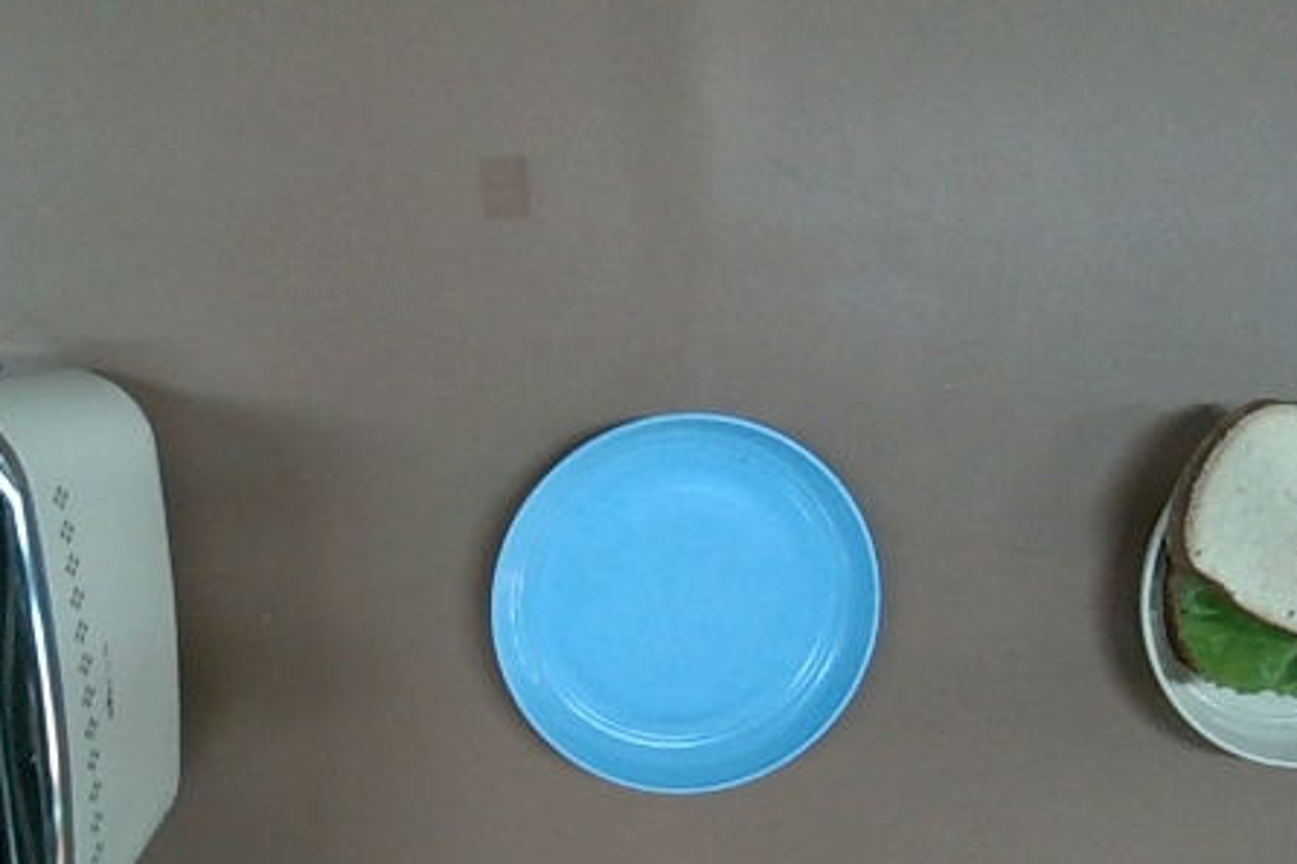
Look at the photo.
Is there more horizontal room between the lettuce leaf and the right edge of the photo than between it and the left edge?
no

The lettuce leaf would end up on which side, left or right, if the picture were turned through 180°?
left

